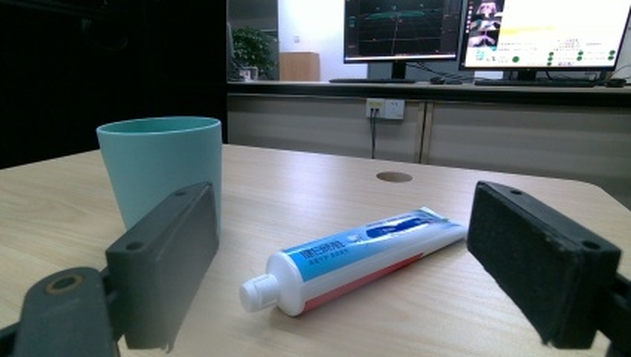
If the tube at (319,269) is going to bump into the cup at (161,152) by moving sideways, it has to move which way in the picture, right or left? left
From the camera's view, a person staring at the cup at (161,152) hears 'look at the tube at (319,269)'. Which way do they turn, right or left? right
